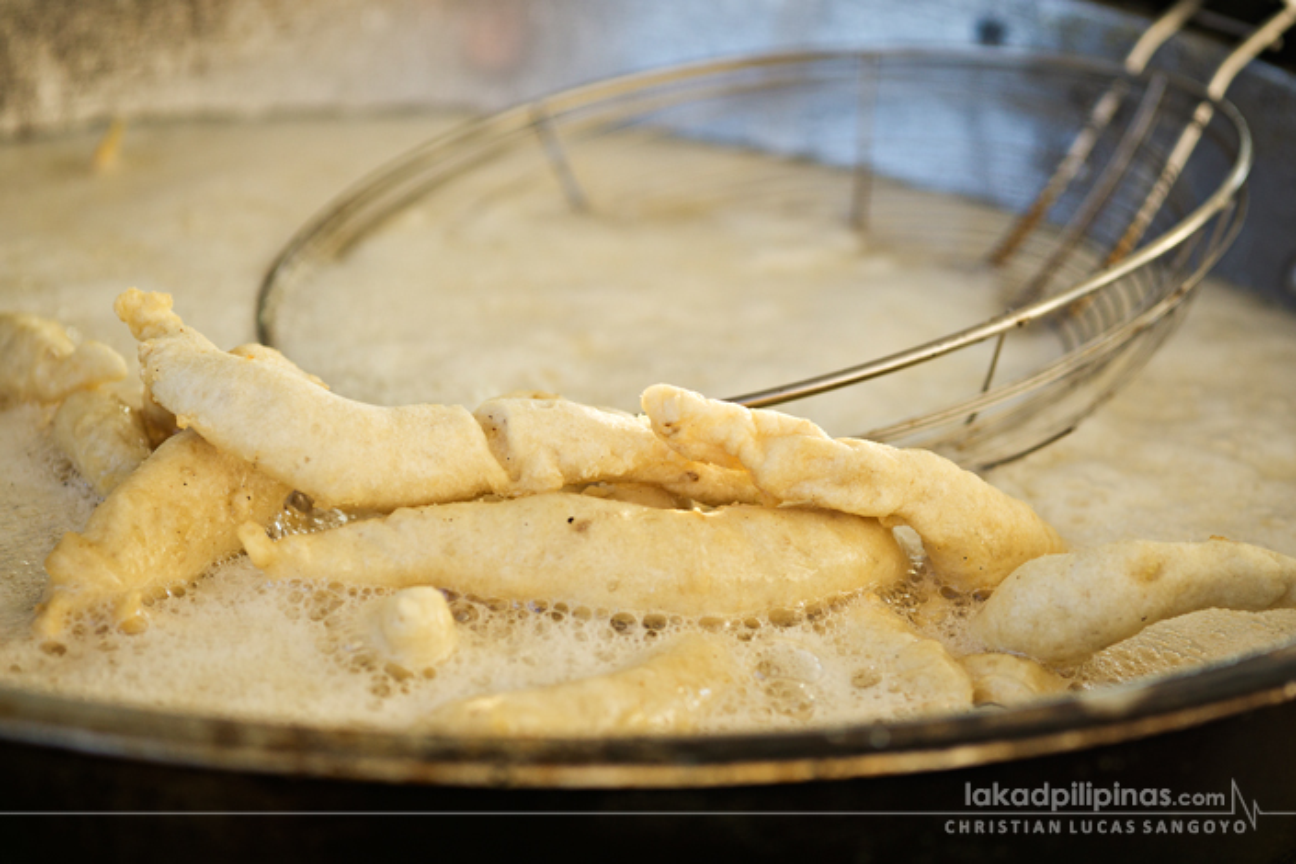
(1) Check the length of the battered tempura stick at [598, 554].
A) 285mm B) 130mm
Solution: B)
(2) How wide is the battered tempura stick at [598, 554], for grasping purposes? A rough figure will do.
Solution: 21mm
